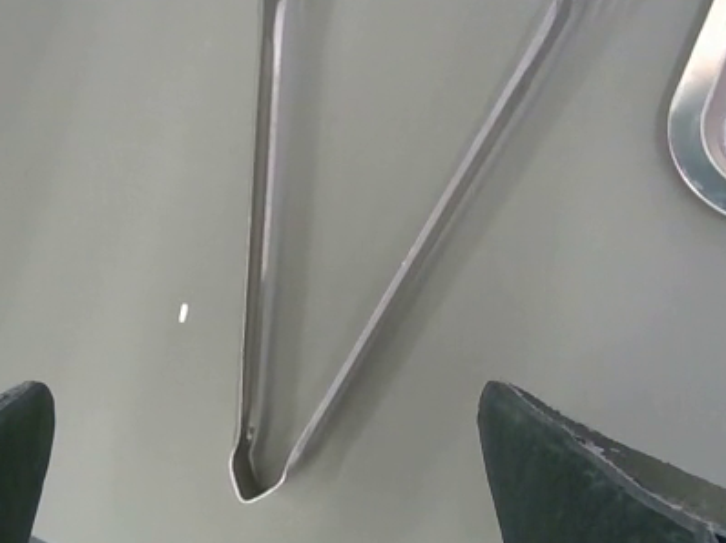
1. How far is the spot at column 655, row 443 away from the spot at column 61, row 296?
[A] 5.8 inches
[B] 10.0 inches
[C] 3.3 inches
B
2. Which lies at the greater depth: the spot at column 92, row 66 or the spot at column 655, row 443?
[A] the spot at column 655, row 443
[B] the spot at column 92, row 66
B
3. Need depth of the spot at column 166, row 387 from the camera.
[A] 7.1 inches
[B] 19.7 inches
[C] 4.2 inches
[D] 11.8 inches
D
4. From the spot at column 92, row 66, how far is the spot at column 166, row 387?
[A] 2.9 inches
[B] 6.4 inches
B
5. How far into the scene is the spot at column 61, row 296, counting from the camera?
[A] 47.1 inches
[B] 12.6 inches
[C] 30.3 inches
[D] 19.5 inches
B
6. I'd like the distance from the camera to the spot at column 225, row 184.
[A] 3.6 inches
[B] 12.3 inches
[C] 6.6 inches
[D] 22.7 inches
B
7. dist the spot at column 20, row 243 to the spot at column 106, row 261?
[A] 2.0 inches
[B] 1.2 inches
A
